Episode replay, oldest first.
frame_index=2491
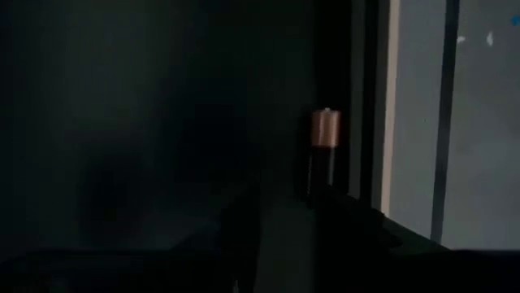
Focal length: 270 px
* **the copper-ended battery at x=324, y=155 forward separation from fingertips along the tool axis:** 1.9 centimetres
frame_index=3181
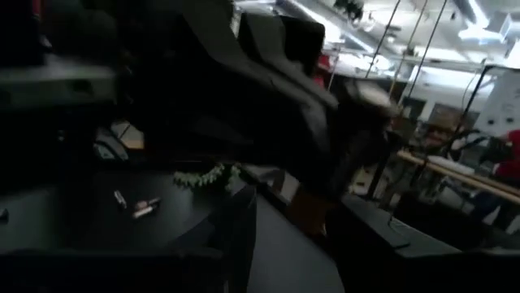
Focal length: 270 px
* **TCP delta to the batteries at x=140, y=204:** 20.7 centimetres left, 17.8 centimetres down and 26.7 centimetres forward
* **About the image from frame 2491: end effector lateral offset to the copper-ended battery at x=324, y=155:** 1.9 centimetres right
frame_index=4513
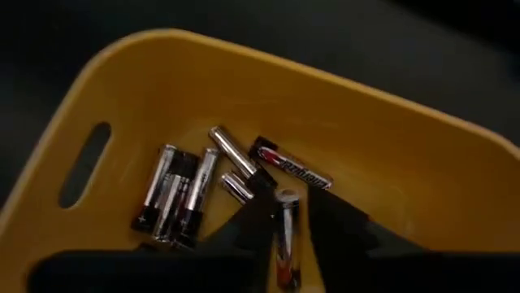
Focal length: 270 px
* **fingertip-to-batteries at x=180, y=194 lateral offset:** 5.2 centimetres left
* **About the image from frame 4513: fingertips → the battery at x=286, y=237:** 3.2 centimetres
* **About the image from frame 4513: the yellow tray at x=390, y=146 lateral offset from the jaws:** 4.5 centimetres right
